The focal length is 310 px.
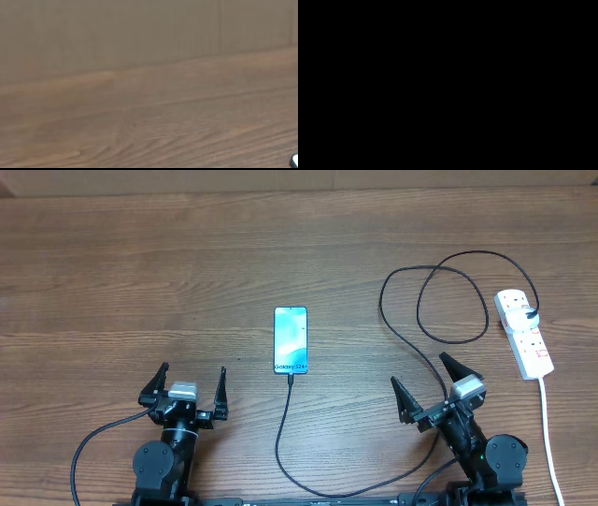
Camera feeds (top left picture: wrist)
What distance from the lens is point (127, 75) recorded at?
58.5cm

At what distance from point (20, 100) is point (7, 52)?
11.2cm

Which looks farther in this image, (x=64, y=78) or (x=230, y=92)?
(x=64, y=78)

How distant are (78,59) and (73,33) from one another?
0.05m

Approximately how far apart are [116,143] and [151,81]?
7.01 inches

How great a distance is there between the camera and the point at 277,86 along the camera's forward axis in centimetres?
47.6

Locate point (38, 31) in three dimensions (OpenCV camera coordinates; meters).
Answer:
(-0.204, -0.096, 0.593)

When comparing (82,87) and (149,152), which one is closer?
(149,152)

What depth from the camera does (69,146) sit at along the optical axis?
0.41 meters

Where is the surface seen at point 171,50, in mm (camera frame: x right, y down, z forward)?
(45, -66, 611)

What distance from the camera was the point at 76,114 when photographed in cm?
48.3

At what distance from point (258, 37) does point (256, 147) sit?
1.037 ft

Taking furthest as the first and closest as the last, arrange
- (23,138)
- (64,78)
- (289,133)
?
(64,78) > (23,138) > (289,133)

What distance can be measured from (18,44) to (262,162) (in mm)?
488

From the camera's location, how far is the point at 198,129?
1.319ft

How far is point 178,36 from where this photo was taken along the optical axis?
1.970 ft

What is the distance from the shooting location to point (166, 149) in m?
0.38

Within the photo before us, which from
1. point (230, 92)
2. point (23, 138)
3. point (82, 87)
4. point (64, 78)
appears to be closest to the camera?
point (23, 138)

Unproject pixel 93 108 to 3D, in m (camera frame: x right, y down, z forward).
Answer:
(-0.088, 0.039, 0.494)

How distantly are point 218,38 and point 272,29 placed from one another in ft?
0.36

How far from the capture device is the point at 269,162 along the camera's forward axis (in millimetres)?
328

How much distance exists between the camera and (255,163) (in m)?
0.33
